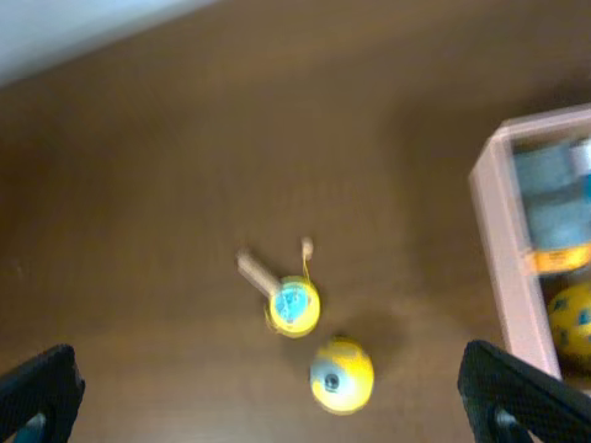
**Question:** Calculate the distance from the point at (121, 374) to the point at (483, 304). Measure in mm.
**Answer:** ~398 mm

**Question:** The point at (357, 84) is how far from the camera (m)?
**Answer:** Maybe 0.440 m.

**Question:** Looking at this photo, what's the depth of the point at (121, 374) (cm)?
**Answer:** The point at (121, 374) sits about 45.5 cm away.

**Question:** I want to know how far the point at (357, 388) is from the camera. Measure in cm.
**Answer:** Depth: 33.8 cm.

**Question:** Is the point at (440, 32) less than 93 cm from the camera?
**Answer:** yes

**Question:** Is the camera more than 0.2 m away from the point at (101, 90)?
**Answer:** yes

